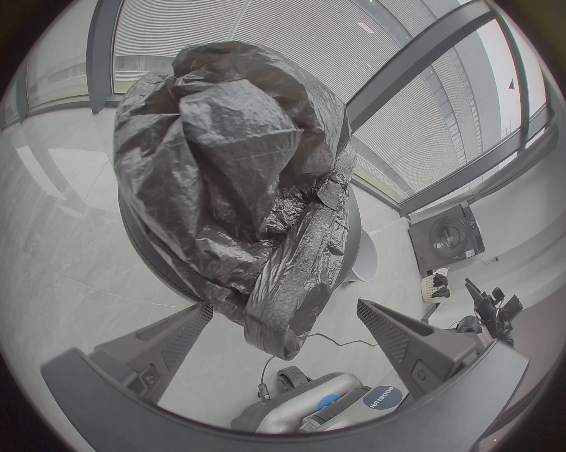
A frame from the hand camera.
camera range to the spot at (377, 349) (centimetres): 70
